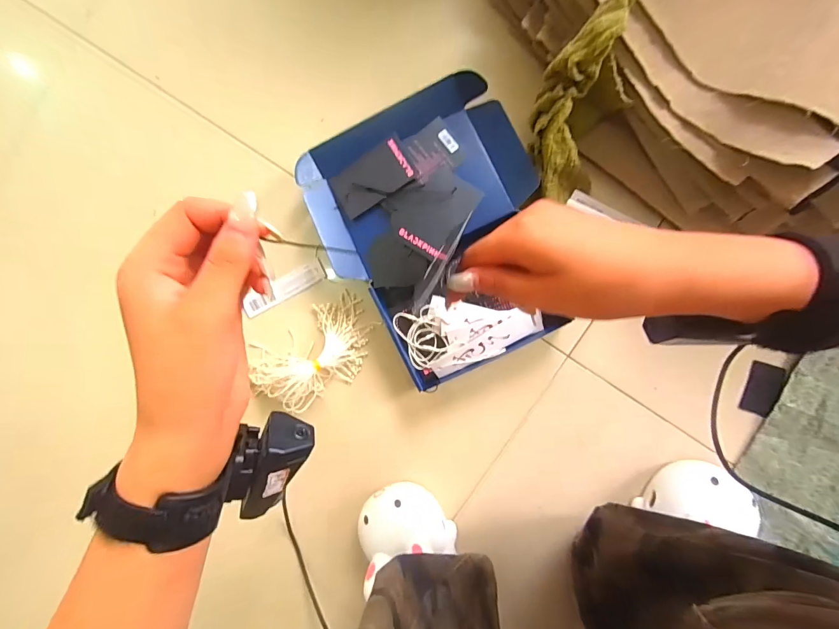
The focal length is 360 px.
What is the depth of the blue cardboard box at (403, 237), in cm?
44.0
